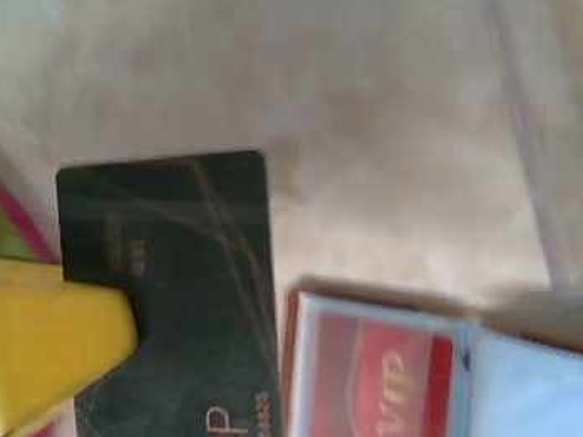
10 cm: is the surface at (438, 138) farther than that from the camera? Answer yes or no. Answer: Yes
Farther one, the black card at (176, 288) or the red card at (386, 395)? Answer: The red card
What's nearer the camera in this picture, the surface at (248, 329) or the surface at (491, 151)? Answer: The surface at (248, 329)
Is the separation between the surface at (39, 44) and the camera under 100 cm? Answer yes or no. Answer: Yes
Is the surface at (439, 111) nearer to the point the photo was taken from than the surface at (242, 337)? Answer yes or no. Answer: No
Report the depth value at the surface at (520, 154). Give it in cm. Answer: About 20.8 cm
